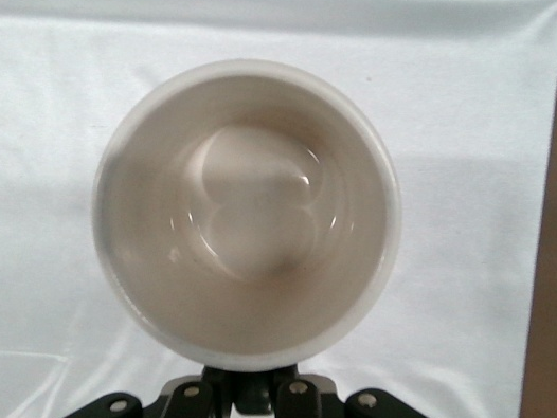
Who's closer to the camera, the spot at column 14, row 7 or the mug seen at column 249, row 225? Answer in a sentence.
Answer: Of the mug seen at column 249, row 225 and the spot at column 14, row 7, the one nearer the lens is the mug seen at column 249, row 225.
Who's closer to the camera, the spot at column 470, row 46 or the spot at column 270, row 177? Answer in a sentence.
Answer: Of the spot at column 270, row 177 and the spot at column 470, row 46, the one nearer the lens is the spot at column 270, row 177.
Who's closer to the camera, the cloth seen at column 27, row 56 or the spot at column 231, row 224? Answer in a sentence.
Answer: Of the spot at column 231, row 224 and the cloth seen at column 27, row 56, the one nearer the lens is the spot at column 231, row 224.
